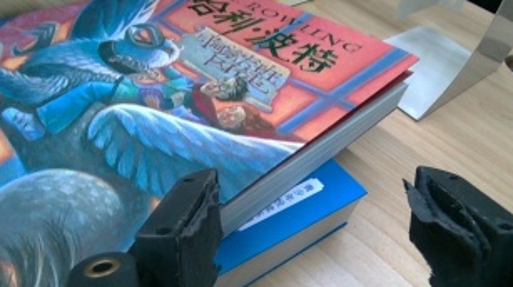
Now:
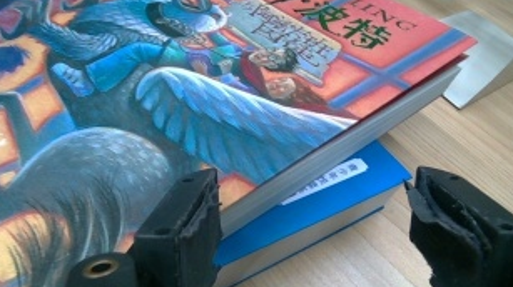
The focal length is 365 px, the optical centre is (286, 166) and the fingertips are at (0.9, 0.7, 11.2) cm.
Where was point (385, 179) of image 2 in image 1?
[343, 195]
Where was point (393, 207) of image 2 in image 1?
[356, 222]
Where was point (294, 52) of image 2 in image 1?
[245, 81]
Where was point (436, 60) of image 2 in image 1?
[381, 79]
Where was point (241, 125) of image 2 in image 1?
[192, 157]
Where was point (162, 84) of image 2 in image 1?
[114, 121]
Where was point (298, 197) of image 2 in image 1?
[255, 222]
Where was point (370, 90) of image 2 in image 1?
[317, 113]
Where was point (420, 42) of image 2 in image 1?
[365, 63]
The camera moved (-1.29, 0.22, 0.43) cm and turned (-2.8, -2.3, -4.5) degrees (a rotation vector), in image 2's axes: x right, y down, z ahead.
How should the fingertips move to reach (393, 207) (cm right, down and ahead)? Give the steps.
Match in image 1: (356, 222)
Lens distortion: small
Corrected for the turn = (356, 222) rotated by (2.8, 2.3, 4.5) degrees = (367, 210)
Disparity in x = 367 − 393 = -26 px
Pixels from centre = 367 − 286 = 81 px
Depth = (focal length × move right − pixels from centre × move ahead) / disparity = (365 × (-1.29) − 81 × 0.43) / (-26) = (-470.85 − 34.83) / (-26) = -505.68 / (-26) = 19.4 cm
Right of the camera = (x − centre x) × depth / focal length = (393 − 286) × 19.4 / 365 = 5.7 cm
Down from the camera = (y − centre y) × depth / focal length = (207 − 166) × 19.4 / 365 = 2.2 cm
Offset = (right, down, depth) − fingertips = (5.7, 2.2, 19.4) − (0.9, 0.7, 11.2) = (4.8, 1.5, 8.2) cm
Between the fingers? no
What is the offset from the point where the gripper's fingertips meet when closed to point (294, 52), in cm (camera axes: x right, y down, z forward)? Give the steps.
Match in image 1: (245, 81)
Lens distortion: small
Corrected for the turn = (245, 81) rotated by (2.8, 2.3, 4.5) degrees = (267, 60)
Disparity in x = 267 − 294 = -27 px
Pixels from centre = 267 − 286 = -19 px
Depth = (focal length × move right − pixels from centre × move ahead) / disparity = (365 × (-1.29) − (-19) × 0.43) / (-27) = (-470.85 − (-8.17)) / (-27) = -462.68 / (-27) = 17.1 cm
Right of the camera = (x − centre x) × depth / focal length = (294 − 286) × 17.1 / 365 = 0.4 cm
Down from the camera = (y − centre y) × depth / focal length = (52 − 166) × 17.1 / 365 = -5.3 cm
Offset = (right, down, depth) − fingertips = (0.4, -5.3, 17.1) − (0.9, 0.7, 11.2) = (-0.5, -6.0, 5.9) cm
Between the fingers? no
